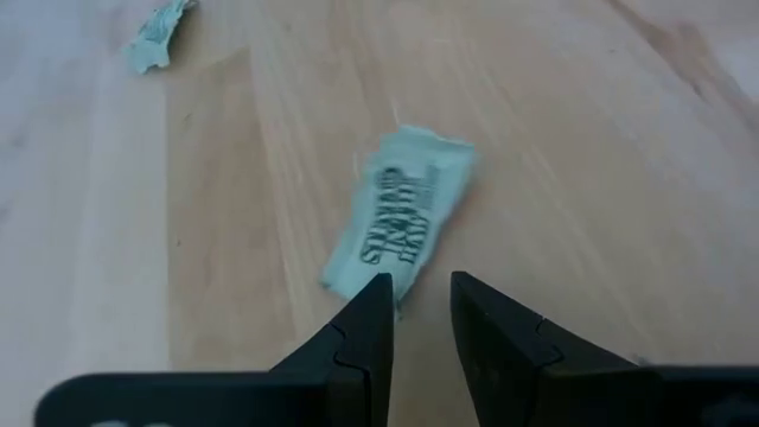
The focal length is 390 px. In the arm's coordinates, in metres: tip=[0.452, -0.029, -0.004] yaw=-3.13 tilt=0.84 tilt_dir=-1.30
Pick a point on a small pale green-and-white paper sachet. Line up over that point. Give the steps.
Small pale green-and-white paper sachet: at (403, 212)
Where the gripper would land: (420, 288)
Error right in the image ~ -0.003 m
Error up in the image ~ 0.022 m
Image right, in the arm's axes = (cos(yaw), sin(yaw)) = (cos(-3.13), sin(-3.13)) = (-1.000, -0.012)
Image up, in the arm's axes = (-sin(yaw), cos(yaw)) = (0.012, -1.000)
Move = error right * image right + error up * image up = -0.003 * (-1.000, -0.012) + 0.022 * (0.012, -1.000) = (0.003, -0.022) m
Target = tip + move = (0.452, -0.029) + (0.003, -0.022) = (0.455, -0.051) m
Length of the move = sqrt(0.003**2 + (-0.022)**2) = 0.022 m
Lined up already (within 0.02 m)? 0.022 >= 0.02, so no
